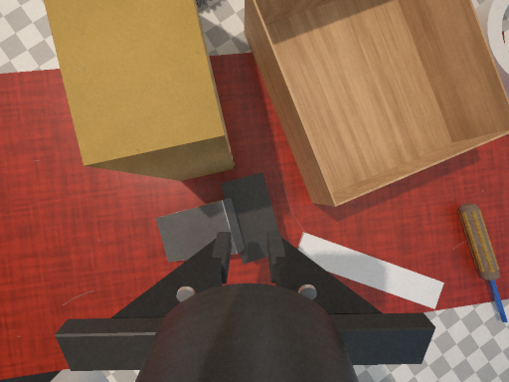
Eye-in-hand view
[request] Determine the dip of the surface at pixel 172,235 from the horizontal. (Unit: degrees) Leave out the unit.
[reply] 30
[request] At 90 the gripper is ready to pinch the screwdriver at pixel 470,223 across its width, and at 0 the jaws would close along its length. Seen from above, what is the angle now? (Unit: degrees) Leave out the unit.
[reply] 72
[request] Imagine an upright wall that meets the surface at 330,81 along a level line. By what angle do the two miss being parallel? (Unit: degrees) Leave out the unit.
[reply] 90
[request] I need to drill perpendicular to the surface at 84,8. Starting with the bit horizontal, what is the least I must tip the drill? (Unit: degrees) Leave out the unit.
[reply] 90
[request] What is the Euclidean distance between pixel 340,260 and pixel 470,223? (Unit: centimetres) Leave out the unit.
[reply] 12.7
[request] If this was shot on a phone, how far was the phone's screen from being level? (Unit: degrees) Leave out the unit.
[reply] 3
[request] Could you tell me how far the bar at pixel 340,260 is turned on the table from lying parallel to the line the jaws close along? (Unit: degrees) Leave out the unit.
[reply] 21
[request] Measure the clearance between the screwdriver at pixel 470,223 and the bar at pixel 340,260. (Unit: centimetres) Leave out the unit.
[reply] 3.6
